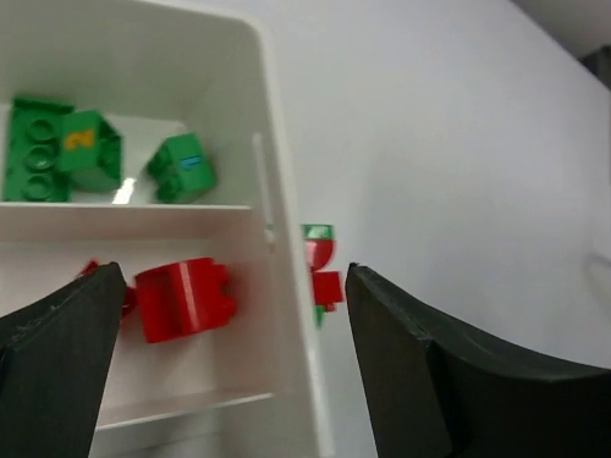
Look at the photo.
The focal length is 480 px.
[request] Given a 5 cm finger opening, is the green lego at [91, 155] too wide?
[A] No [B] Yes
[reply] A
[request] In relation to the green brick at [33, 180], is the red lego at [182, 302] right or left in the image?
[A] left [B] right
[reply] B
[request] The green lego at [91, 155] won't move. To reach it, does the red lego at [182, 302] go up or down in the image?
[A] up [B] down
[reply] A
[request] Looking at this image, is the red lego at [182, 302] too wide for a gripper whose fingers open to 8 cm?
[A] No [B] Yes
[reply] A
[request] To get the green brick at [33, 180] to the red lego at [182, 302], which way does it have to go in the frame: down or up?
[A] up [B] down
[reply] B
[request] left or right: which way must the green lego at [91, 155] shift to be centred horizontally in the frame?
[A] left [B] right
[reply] B
